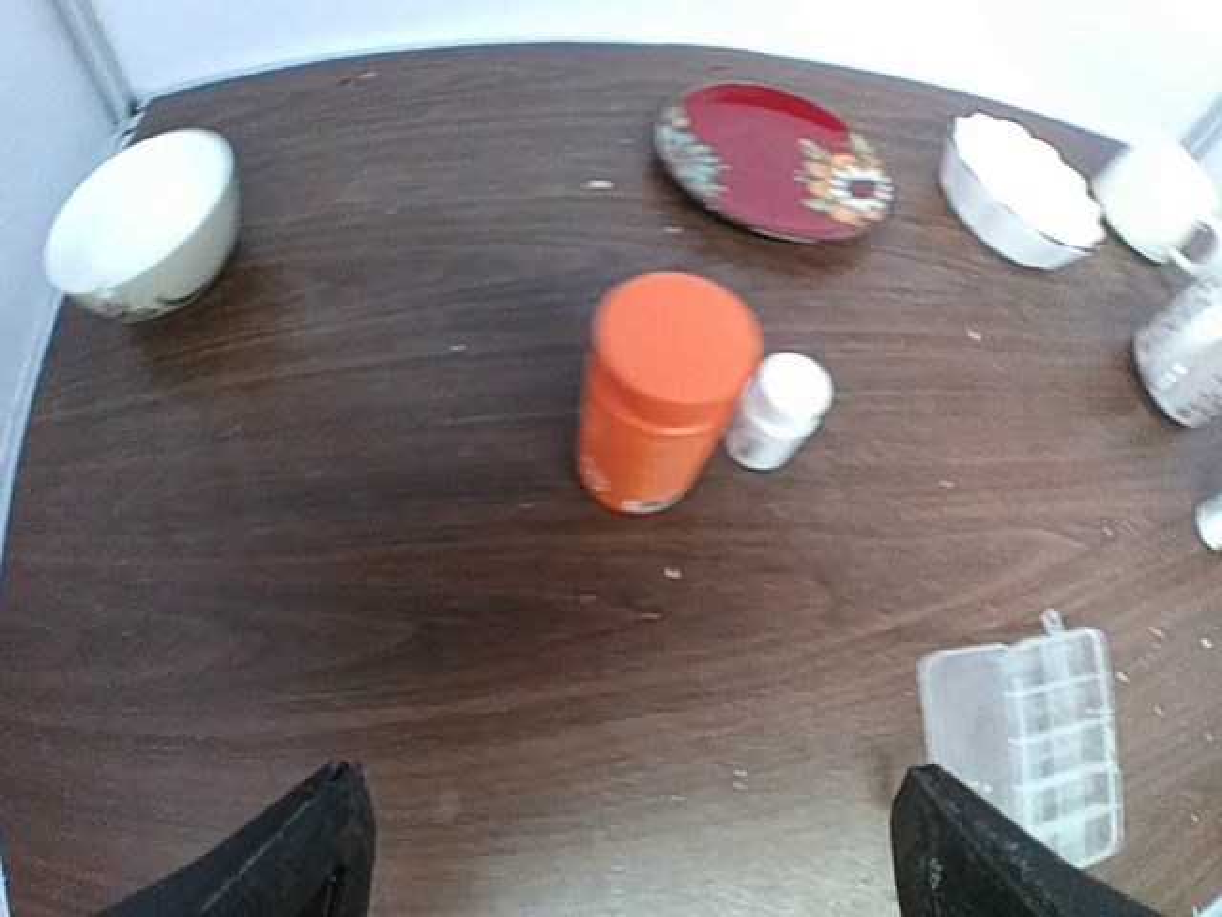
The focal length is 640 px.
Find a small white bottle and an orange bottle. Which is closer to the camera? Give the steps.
Small white bottle: at (787, 400), depth: about 25.7 cm
Orange bottle: at (676, 348), depth: about 19.9 cm
Compare the depths: 19.9 < 25.7
Closer to the camera: orange bottle
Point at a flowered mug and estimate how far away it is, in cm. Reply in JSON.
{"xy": [1156, 195], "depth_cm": 39.0}
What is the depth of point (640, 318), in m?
0.202
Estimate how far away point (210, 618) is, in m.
0.247
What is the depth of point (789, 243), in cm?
36.6
